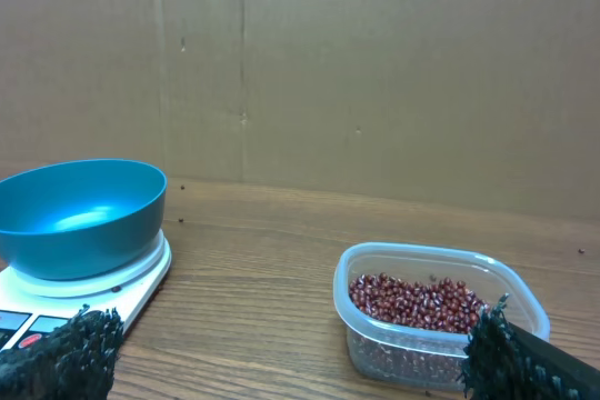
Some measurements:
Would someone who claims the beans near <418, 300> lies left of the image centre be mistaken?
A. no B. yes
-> B
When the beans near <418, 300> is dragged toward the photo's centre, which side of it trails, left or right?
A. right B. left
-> A
